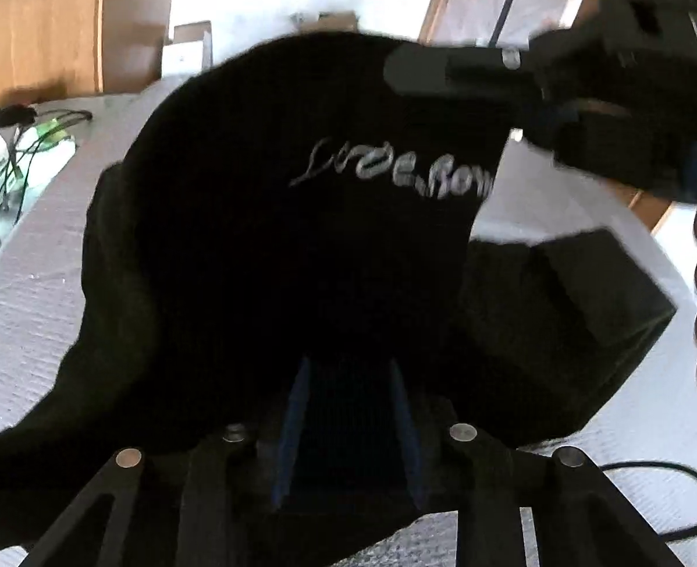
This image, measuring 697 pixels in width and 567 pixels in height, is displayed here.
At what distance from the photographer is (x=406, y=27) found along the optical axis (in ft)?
3.705

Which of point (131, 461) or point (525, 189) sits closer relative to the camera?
point (131, 461)

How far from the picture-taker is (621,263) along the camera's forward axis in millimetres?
310

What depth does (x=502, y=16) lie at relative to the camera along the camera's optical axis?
130.0 cm

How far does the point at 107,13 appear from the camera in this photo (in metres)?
0.547

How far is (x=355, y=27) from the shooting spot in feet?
3.339

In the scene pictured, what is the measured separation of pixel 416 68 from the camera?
97 millimetres

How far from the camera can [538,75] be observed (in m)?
0.081

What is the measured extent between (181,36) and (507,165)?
1250 mm

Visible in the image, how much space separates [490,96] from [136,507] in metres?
0.143

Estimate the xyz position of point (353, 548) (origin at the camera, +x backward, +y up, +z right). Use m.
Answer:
(-0.130, -0.119, 0.002)

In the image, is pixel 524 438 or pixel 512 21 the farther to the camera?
pixel 512 21

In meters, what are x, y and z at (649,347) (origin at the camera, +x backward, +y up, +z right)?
(-0.255, -0.065, 0.292)

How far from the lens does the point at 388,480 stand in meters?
0.075

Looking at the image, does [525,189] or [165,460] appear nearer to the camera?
[165,460]

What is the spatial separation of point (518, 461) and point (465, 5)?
1.868 metres

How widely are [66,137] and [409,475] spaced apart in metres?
0.673
